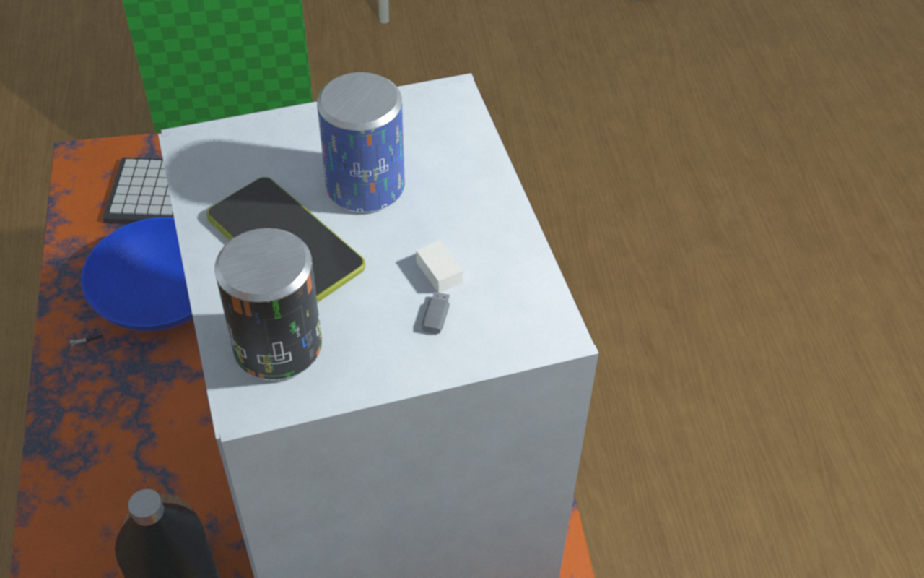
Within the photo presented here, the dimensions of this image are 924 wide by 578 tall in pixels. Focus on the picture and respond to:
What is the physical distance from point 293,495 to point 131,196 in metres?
0.884

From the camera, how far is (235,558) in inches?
55.33

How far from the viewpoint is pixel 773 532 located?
2.285 m

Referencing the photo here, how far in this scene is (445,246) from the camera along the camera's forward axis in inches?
40.58

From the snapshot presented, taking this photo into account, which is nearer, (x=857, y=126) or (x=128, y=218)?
(x=128, y=218)

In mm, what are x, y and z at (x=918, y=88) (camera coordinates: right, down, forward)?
(1217, -534, 3125)

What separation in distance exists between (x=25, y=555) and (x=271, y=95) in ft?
4.509

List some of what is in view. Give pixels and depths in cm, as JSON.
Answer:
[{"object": "bowl", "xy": [138, 277], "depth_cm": 167.4}, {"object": "plug", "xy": [436, 313], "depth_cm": 99.3}]

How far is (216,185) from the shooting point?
3.601ft

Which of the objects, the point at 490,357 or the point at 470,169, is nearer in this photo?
the point at 490,357

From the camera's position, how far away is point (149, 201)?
1753mm

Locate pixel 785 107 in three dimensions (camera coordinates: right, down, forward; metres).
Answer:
(0.846, -0.476, 3.070)

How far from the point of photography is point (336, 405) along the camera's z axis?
94.3 cm

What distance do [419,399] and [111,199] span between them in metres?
0.967

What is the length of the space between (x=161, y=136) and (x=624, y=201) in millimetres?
1840

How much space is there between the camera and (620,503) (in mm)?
2321

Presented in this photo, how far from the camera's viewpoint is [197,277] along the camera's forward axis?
1026 millimetres
